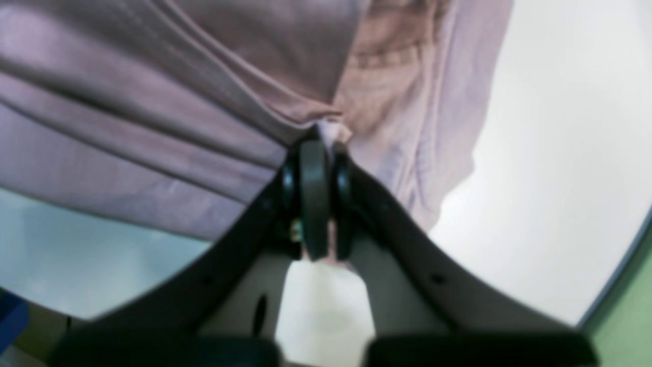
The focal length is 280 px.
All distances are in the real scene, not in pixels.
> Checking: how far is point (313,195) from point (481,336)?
~6.0 cm
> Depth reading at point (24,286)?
~11.2 cm
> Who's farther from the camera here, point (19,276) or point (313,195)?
point (19,276)
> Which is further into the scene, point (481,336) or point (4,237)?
point (4,237)
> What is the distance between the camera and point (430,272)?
~6.1 cm
